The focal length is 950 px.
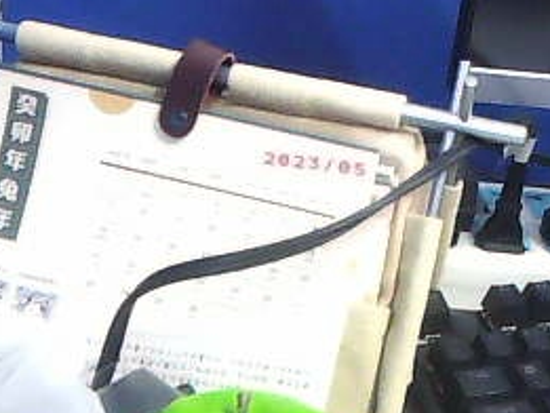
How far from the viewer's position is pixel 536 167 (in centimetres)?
55.8

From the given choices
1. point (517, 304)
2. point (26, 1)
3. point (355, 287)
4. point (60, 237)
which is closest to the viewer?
point (355, 287)

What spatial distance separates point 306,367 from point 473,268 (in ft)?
0.49

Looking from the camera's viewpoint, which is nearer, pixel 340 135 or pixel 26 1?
pixel 340 135

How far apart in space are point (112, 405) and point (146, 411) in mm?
13

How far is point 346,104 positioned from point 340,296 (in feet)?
0.24

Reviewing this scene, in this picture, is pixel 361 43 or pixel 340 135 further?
pixel 361 43

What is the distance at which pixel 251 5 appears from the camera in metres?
0.55

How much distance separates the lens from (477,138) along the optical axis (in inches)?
13.87

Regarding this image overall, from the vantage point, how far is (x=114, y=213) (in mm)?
380

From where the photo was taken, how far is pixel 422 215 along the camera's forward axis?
36.0 centimetres

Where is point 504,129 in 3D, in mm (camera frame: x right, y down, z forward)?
(85, -28, 346)

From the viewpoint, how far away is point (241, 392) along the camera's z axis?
1.032 ft

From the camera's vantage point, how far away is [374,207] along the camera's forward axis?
344 mm

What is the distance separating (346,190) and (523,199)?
0.703 feet

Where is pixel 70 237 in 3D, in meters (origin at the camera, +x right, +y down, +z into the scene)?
(-0.079, 0.011, 0.383)

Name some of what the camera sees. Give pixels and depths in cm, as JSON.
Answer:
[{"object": "desk calendar", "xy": [188, 239], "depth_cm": 37.2}]

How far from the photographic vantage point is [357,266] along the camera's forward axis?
1.174 feet
